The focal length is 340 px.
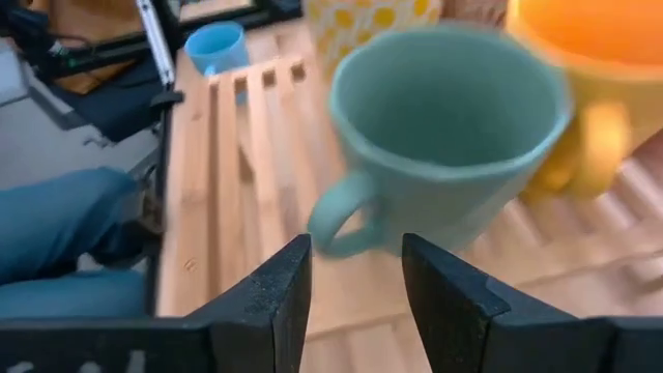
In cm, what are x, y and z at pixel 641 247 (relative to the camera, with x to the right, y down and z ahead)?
(17.0, 3.2, 18.0)

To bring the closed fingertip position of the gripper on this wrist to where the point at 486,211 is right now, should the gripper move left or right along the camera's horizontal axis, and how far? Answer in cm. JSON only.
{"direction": "right", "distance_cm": 5.1}

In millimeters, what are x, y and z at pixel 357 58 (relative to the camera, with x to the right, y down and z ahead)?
(12, -54, 139)

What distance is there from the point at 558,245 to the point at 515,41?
118 mm

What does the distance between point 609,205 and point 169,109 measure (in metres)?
0.599

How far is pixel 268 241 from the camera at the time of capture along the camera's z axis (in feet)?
0.694

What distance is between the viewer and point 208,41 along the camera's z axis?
51.6 centimetres

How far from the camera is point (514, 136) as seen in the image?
141 mm

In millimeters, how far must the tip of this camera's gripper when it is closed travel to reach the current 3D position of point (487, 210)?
57

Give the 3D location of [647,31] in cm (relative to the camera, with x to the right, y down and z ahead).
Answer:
(15.2, -7.5, 15.9)

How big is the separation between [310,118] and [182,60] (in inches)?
19.89

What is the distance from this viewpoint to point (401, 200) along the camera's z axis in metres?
0.125

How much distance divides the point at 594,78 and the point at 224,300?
0.144m

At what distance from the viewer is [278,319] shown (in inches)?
2.42

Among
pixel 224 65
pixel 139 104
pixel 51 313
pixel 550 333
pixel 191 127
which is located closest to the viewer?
pixel 550 333

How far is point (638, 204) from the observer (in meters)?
0.194

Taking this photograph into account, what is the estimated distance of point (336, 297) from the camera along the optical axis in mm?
187

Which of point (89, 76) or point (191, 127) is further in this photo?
point (89, 76)

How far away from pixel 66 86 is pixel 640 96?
1404mm

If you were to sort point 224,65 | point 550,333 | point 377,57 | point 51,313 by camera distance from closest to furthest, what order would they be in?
point 550,333
point 377,57
point 224,65
point 51,313

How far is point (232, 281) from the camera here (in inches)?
7.95

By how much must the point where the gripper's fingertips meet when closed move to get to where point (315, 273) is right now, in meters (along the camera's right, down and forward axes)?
(-0.018, 0.031, 0.087)

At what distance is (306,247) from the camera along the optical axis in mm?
93

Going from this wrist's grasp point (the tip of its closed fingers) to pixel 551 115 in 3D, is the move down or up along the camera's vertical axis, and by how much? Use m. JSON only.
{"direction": "up", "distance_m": 0.045}

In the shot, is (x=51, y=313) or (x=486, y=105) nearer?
(x=486, y=105)

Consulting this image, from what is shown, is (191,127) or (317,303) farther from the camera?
(191,127)

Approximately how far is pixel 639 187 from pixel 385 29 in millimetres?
179
